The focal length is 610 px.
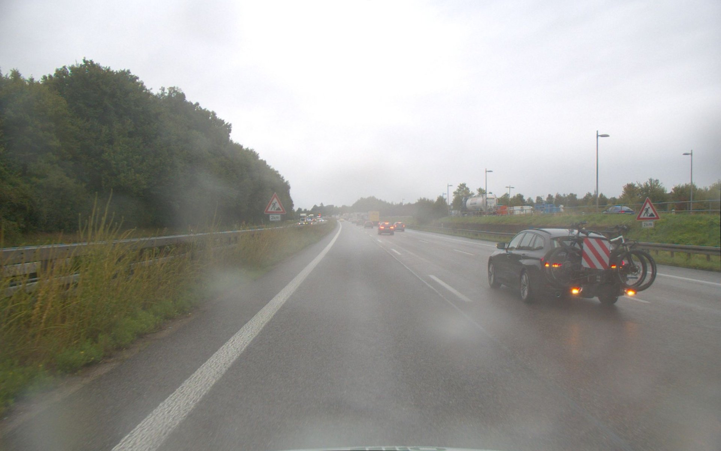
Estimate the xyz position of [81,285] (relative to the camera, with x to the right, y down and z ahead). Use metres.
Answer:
(-3.48, 0.74, 7.41)

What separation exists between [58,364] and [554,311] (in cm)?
786

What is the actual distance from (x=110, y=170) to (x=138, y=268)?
6397 centimetres

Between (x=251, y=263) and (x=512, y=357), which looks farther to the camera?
(x=251, y=263)

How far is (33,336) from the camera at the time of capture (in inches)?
251

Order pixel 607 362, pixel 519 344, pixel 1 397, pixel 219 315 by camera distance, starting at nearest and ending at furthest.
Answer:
pixel 1 397 → pixel 607 362 → pixel 519 344 → pixel 219 315

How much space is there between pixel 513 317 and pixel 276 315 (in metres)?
3.91

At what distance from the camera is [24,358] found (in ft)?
19.1

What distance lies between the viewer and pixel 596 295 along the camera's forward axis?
9.95 meters

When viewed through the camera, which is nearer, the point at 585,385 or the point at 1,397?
the point at 1,397

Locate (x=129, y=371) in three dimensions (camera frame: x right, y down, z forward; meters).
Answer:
(-2.49, 1.49, 6.38)

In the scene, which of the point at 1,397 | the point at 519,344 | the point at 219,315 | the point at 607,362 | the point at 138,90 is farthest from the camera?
the point at 138,90

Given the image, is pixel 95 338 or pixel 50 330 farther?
pixel 95 338

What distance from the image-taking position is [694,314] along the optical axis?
10530mm

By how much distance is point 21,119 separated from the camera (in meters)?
53.3

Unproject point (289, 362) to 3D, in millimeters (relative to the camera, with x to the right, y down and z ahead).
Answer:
(-851, 1479, 6709)

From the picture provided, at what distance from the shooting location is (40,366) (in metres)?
5.73

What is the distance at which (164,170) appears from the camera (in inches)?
3049

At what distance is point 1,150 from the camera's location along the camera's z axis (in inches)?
2131

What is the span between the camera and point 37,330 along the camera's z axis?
6.20m

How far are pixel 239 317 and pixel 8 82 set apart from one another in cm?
6115

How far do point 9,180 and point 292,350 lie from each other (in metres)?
48.0

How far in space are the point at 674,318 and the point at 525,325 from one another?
2658mm
